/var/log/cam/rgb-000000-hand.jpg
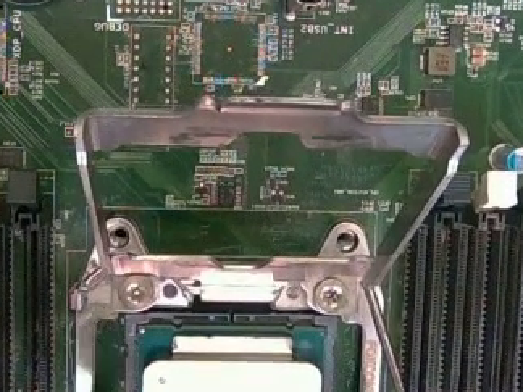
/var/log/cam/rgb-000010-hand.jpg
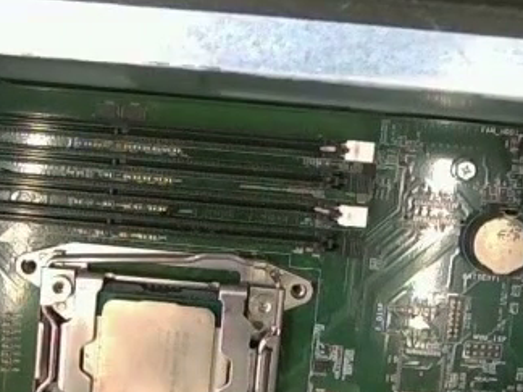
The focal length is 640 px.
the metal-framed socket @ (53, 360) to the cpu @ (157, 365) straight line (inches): 1.4
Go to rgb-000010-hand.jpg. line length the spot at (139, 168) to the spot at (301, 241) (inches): 2.4
